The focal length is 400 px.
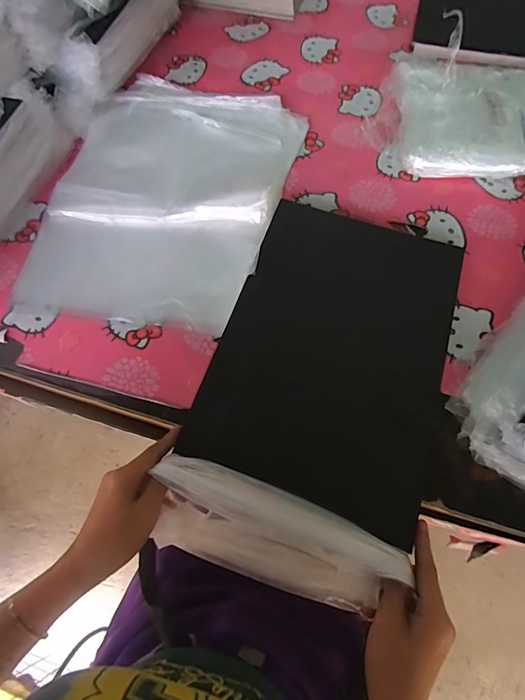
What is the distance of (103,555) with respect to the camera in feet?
1.127

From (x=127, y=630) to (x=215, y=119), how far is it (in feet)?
2.405

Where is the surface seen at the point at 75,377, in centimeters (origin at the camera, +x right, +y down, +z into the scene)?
(-22.9, 3.4, 48.5)

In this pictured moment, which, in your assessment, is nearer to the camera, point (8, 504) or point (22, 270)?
point (22, 270)

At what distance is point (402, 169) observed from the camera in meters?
0.620

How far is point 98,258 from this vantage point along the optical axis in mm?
551

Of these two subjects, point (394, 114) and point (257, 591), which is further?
point (394, 114)

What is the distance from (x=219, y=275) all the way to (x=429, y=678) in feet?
1.520

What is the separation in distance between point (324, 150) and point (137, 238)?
32.9 centimetres

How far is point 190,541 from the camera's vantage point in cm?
36.6

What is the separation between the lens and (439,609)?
0.329 metres

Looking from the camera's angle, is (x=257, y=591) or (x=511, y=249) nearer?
(x=257, y=591)

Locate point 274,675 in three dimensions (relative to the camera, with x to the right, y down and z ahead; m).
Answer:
(0.012, 0.341, 0.415)

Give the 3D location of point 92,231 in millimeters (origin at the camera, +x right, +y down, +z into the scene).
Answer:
(-242, -168, 566)

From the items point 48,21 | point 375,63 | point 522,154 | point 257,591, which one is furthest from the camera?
point 375,63

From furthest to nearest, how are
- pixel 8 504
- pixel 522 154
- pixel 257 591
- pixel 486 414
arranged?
1. pixel 8 504
2. pixel 522 154
3. pixel 257 591
4. pixel 486 414

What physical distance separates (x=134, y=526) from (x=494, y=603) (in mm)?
1221

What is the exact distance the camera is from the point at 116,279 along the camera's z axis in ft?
1.775

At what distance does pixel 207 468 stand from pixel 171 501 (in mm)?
51

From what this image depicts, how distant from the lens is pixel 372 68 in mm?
735

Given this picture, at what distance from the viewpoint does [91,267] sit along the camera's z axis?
546 millimetres

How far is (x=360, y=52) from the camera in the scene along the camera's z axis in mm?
756

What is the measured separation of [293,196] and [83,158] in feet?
1.119
